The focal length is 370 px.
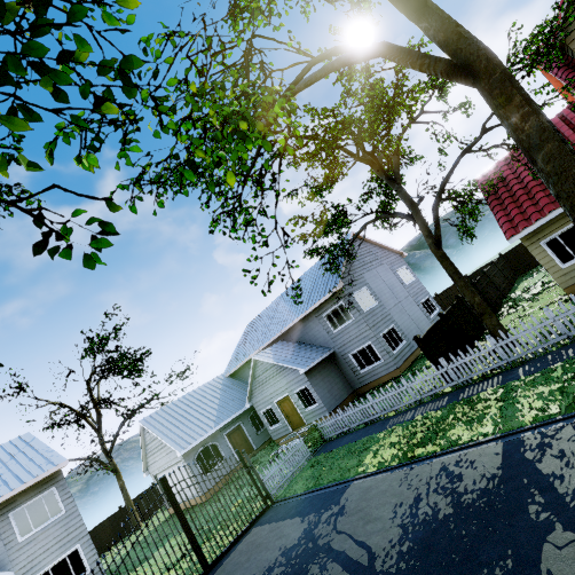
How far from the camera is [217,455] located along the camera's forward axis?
25.5 metres

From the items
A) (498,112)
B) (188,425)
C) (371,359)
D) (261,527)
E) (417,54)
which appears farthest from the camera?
(188,425)

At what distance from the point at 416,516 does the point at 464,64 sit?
416 inches

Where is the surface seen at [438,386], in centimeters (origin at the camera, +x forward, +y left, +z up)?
(1454, -587, -383)

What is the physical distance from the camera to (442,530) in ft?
24.5

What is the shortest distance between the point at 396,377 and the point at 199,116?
18527 mm

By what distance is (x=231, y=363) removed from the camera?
32.1m

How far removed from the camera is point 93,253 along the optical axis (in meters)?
2.42

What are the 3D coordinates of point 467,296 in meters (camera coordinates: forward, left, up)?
(15.02, -7.38, -0.32)

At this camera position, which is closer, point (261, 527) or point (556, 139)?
point (556, 139)

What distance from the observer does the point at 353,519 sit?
33.4ft

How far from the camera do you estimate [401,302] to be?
86.2ft

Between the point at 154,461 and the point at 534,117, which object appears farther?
the point at 154,461

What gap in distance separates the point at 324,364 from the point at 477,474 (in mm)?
15709

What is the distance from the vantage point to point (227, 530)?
51.7ft

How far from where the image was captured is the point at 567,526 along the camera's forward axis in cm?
574

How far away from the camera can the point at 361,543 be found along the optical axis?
8.87 metres

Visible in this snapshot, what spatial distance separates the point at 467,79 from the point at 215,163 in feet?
21.7

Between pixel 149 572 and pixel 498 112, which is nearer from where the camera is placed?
pixel 498 112

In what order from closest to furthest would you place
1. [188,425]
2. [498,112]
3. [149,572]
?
[498,112], [149,572], [188,425]

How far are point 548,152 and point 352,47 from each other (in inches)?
221

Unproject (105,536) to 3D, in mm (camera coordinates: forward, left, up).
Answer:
(30745, 14576, -19896)

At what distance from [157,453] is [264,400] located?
8455 millimetres
